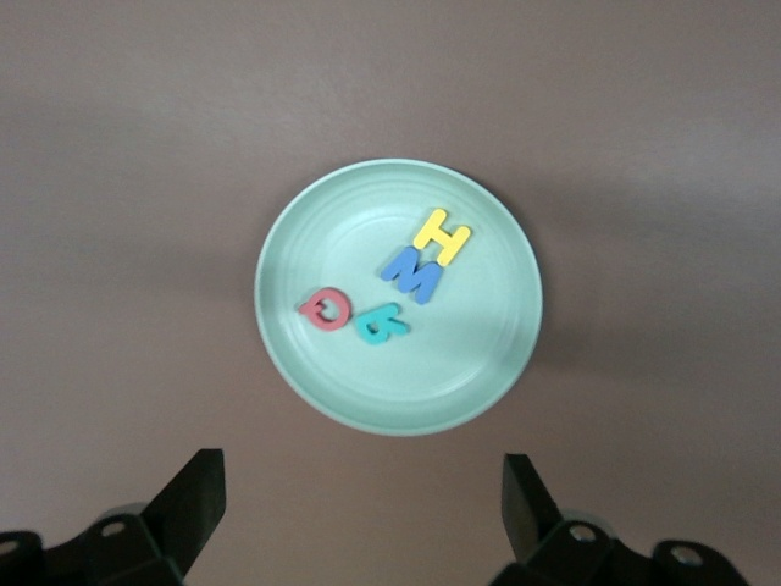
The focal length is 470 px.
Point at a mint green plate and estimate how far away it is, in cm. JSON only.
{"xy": [419, 383], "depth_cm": 36.4}
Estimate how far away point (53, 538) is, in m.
0.462
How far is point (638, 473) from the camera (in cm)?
37.1
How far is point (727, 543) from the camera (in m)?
0.380
